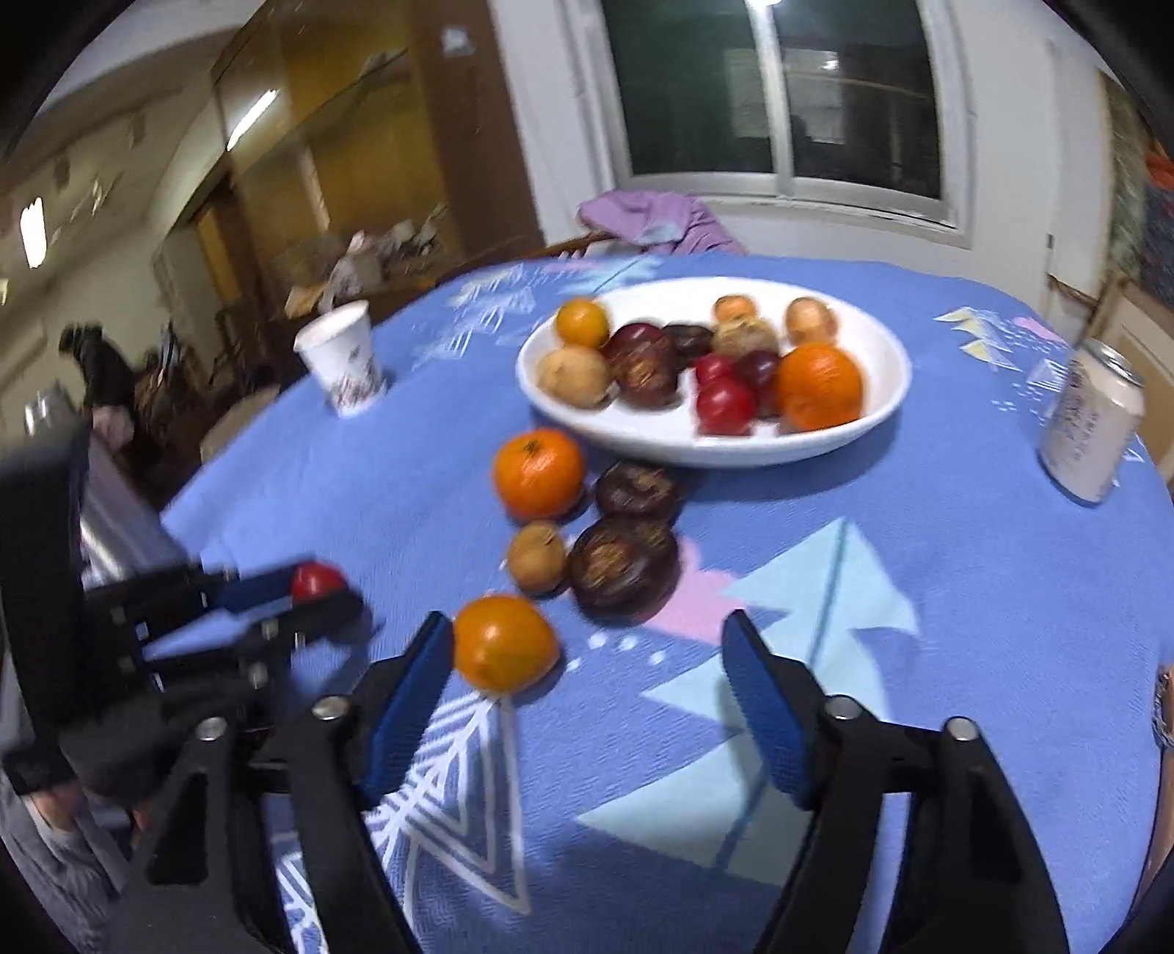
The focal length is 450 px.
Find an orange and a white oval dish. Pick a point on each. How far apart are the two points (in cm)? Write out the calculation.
Orange: pixel (507, 647), depth ≈ 14.3 cm
White oval dish: pixel (894, 369), depth ≈ 22.2 cm
Difference in the image plane ≈ 24.9 cm
Depth difference = 22.2 − 14.3 = 7.9 cm
Distance = √(difference in the image plane² + depth difference²) = √(24.9² + 7.9²) = 26.1 cm
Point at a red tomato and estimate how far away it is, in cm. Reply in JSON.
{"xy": [727, 405], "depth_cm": 21.4}
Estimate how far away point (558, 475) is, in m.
0.203
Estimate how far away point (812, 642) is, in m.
0.152
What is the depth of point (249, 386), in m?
1.558
